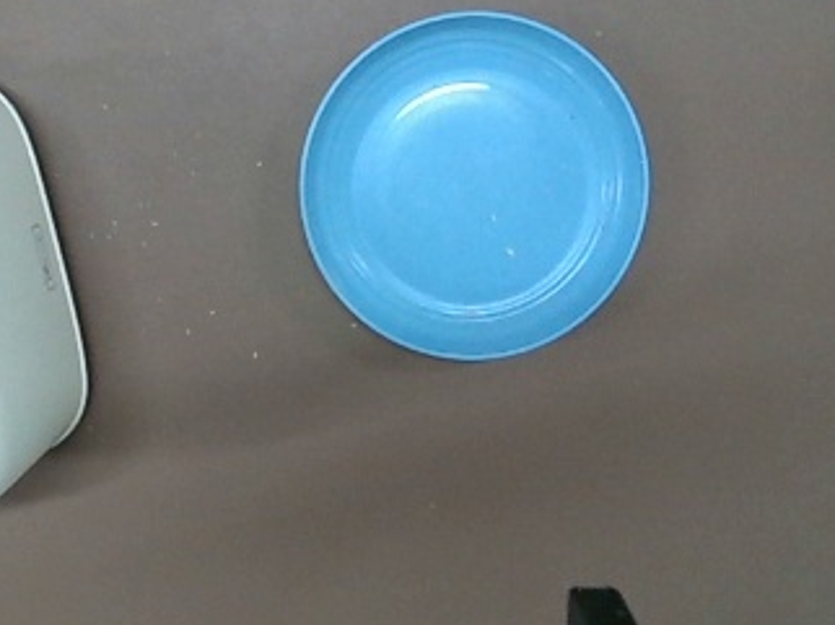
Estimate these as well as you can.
1. I need the width of the blue plate at [475, 180].
7.8 inches
